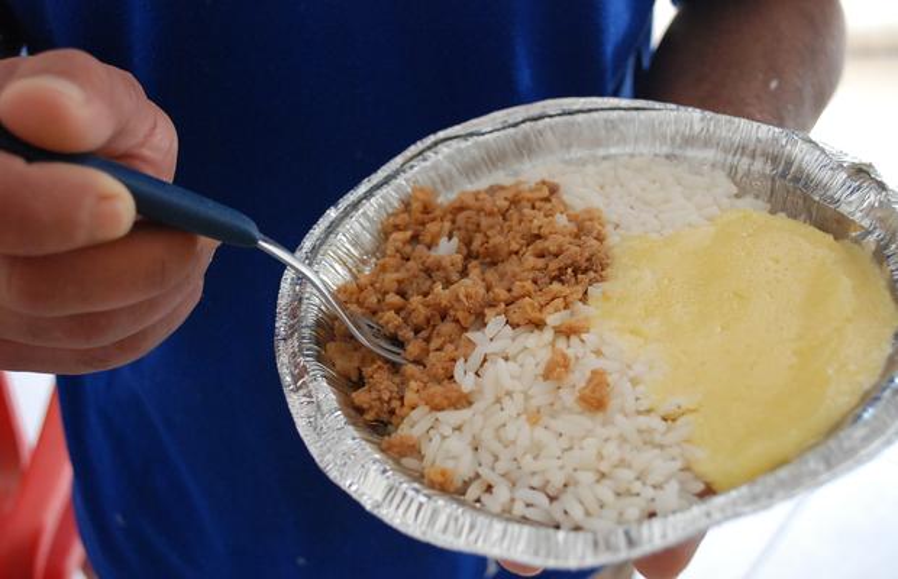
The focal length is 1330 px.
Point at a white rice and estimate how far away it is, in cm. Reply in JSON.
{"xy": [567, 433], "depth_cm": 38.2}
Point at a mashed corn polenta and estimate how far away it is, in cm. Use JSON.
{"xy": [752, 332], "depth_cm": 38.7}
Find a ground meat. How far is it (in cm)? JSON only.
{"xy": [465, 285], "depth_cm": 41.0}
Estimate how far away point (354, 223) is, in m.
0.455
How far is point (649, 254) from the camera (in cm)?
41.8
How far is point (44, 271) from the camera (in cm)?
34.7
